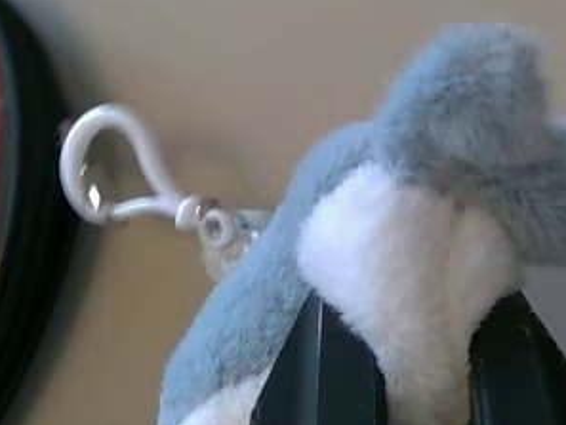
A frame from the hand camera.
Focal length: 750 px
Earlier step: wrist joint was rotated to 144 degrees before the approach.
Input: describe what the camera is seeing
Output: A fuzzy blue-grey and white plush with a white plastic clip is up close by the dark gripper fingers, with a dark curved object at the left edge.
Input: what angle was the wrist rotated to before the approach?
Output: The wrist was rotated to 144 degrees.
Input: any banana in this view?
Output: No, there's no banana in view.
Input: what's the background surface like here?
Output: plain tan surface
Input: So how far away from us is the spot at pixel (475, 340) in this picture? Use a full sentence.
Output: Relative to the camera, the spot at pixel (475, 340) sits at a depth of 9.9 cm.
Input: Quick one: the spot at pixel (406, 364) or the spot at pixel (176, 206), which is farther out from the camera? Use a full sentence.
Output: Of the spot at pixel (176, 206) and the spot at pixel (406, 364), the camera is farther from the spot at pixel (176, 206).
Input: How far off is the spot at pixel (384, 364) from whoever took this picture? Use a full sentence.
Output: The picture puts the spot at pixel (384, 364) at a depth of 9.5 cm.
Input: Depth to the plush charm @ (387, 294), please. Use a full sentence.
Output: The plush charm @ (387, 294) lies at roughly 9.8 cm from the camera.
